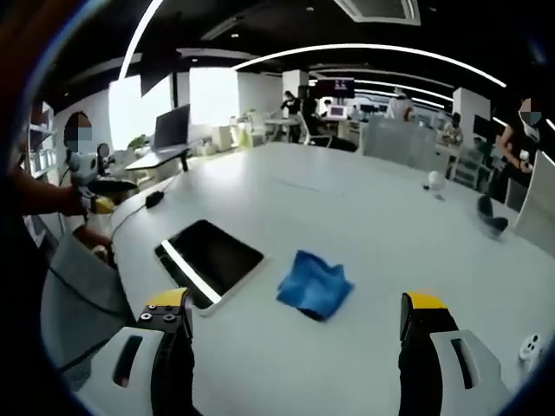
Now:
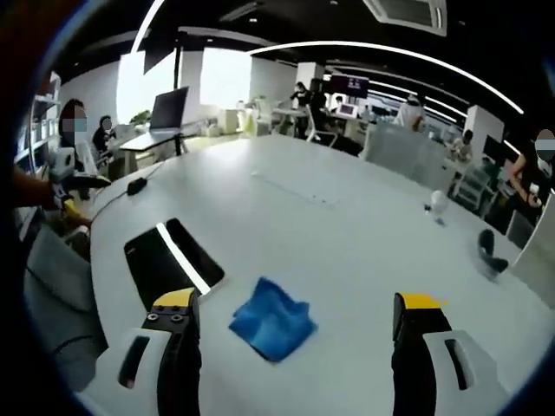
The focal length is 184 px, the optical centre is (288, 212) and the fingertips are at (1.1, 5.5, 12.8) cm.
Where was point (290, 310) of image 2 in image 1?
[329, 272]
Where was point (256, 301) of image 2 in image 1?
[297, 271]
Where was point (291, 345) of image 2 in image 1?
[336, 301]
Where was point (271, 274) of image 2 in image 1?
[304, 247]
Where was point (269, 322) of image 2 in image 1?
[312, 287]
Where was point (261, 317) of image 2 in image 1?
[304, 284]
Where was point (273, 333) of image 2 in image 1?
[318, 294]
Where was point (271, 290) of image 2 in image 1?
[310, 259]
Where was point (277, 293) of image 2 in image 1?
[315, 261]
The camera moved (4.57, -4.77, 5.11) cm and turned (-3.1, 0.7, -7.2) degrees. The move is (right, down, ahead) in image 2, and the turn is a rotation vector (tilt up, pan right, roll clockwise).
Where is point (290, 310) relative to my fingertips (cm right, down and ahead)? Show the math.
In image 1: (329, 272)
Lens distortion: too large to triangulate
Estimated depth ≈ 22.7 cm
Right of the camera ≈ 0.3 cm
Down from the camera ≈ 13.5 cm
From the fingertips = (right, down, depth) - fingertips = (0.3, 13.5, 22.7) - (1.1, 5.5, 12.8) = (-0.8, 8.0, 9.9) cm
Between the fingers? no
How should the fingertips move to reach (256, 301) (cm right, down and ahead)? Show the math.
In image 1: (297, 271)
Lens distortion: too large to triangulate
Estimated depth ≈ 24.7 cm
Right of the camera ≈ -4.8 cm
Down from the camera ≈ 13.1 cm
From the fingertips = (right, down, depth) - fingertips = (-4.8, 13.1, 24.7) - (1.1, 5.5, 12.8) = (-5.9, 7.6, 11.9) cm
Between the fingers? no
